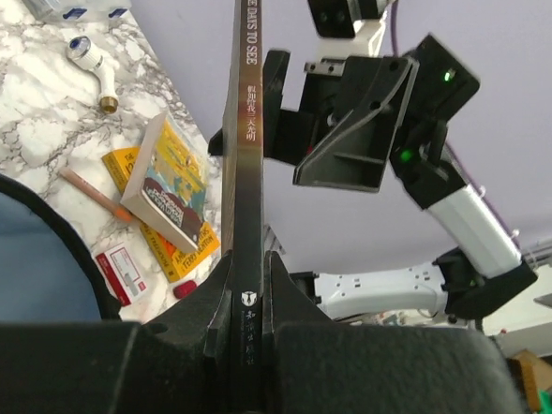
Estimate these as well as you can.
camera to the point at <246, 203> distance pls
The camera is 0.112 m from the point at <246, 203>.
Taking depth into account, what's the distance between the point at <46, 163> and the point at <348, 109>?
Around 0.337 m, point to point.
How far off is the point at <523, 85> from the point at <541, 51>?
It's about 0.059 m.
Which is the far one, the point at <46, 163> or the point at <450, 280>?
I'd go with the point at <450, 280>.
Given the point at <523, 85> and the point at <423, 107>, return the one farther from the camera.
The point at <523, 85> is further.
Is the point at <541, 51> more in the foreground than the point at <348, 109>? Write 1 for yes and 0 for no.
0
